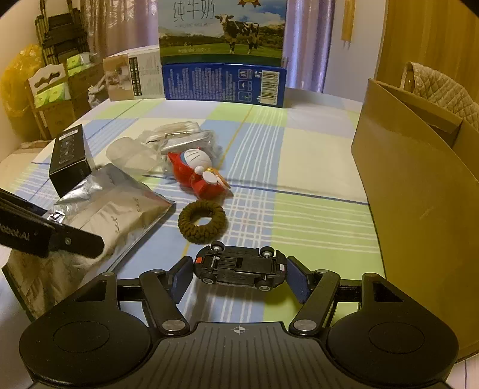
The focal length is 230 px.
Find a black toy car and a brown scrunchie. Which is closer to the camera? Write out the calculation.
Black toy car: at (230, 265), depth: about 14.0 cm
Brown scrunchie: at (197, 234), depth: about 20.2 cm
Compare the depths: 14.0 < 20.2
Closer to the camera: black toy car
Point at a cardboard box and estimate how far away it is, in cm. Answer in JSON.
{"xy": [416, 156], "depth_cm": 13.9}
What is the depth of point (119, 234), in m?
0.17
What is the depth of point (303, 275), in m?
0.11
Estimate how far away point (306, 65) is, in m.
1.14
